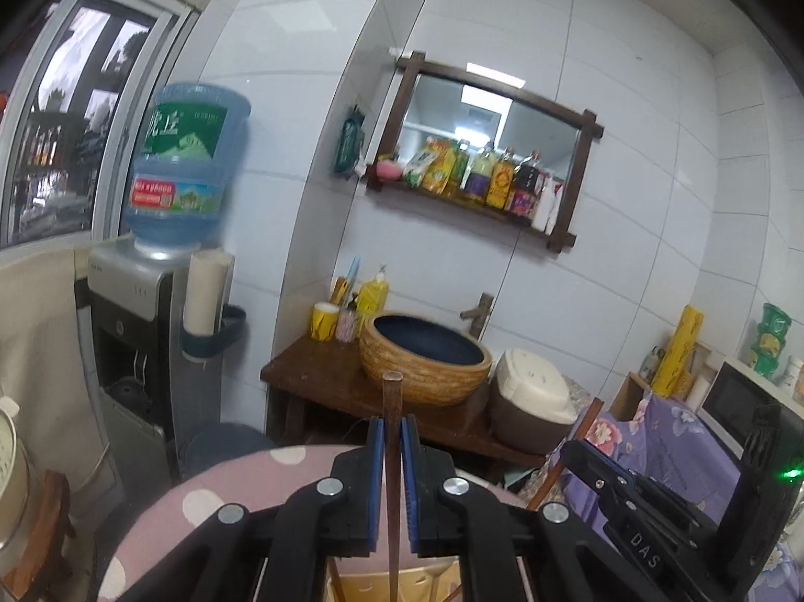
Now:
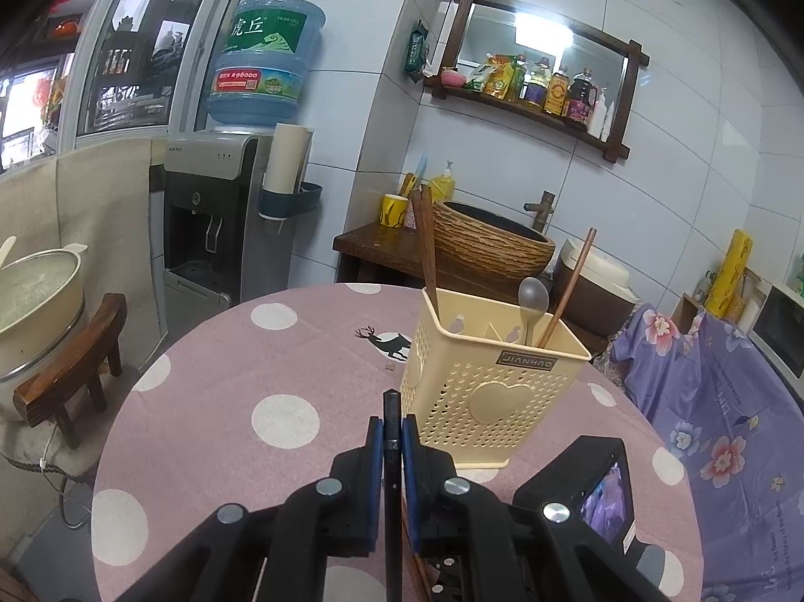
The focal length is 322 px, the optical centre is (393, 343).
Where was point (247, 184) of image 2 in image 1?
[167, 320]
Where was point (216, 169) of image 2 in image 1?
[134, 304]
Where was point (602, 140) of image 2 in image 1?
[547, 232]
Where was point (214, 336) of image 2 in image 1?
[153, 536]
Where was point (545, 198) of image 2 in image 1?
[483, 301]
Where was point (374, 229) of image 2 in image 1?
[303, 349]
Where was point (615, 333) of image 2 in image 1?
[552, 451]
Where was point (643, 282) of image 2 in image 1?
[585, 370]
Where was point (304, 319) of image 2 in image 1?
hidden
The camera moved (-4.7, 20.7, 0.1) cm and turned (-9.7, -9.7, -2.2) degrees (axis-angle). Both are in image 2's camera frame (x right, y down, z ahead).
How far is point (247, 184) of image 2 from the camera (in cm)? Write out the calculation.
Match in image 1: (167, 320)
Lens distortion: too large to triangulate
Estimated depth: about 62.0 cm
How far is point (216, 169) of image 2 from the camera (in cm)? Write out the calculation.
Match in image 1: (134, 304)
Lens distortion: too large to triangulate
Estimated depth: about 58.1 cm
